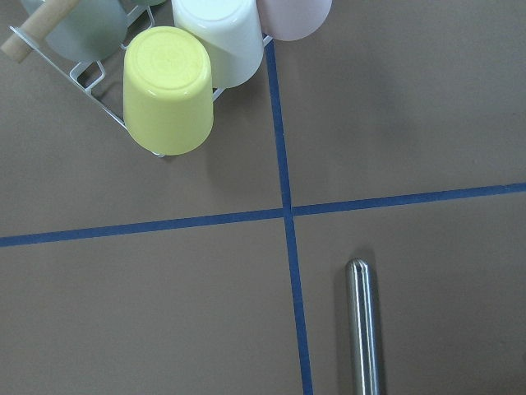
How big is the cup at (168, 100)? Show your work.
True size ~ 9.7 cm
Edge pixels: (168, 26), (168, 154)
Apparent size = 154 - 26 = 128 px
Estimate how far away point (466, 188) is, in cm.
40.7
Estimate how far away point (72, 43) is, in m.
0.314
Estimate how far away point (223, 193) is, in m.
0.405
